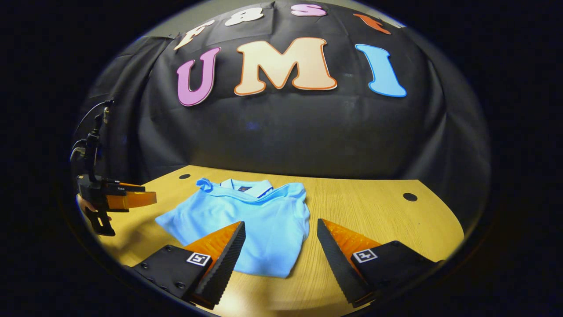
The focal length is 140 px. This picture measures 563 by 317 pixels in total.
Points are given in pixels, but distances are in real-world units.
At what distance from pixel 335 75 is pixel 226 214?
0.562 meters

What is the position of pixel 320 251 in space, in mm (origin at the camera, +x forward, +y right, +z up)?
(180, 64, -165)

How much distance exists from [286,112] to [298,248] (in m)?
0.431

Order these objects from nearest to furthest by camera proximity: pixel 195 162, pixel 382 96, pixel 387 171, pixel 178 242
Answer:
1. pixel 178 242
2. pixel 382 96
3. pixel 387 171
4. pixel 195 162

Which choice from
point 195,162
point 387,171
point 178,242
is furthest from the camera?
point 195,162

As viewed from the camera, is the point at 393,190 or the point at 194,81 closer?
the point at 393,190

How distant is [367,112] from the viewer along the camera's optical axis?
37.3 centimetres

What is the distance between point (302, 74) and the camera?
384 millimetres

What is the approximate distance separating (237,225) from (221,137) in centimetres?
48.1

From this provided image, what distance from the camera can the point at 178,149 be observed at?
598 mm

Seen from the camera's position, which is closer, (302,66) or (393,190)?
(393,190)

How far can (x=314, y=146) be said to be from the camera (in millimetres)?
464

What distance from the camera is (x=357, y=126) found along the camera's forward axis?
0.400 meters

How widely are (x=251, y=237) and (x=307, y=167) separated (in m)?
0.348

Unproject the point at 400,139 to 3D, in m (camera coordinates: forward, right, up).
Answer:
(0.370, 0.429, 0.095)

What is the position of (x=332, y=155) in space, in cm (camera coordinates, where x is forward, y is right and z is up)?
(46.1, 17.4, 2.6)

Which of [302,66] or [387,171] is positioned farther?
[387,171]

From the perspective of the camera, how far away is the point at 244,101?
452 millimetres

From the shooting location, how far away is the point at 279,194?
13.77 inches

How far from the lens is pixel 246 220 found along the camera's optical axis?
0.886ft

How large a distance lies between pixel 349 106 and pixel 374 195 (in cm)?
32.0

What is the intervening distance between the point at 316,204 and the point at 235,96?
48.9cm

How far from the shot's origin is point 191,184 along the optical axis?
44.4 centimetres
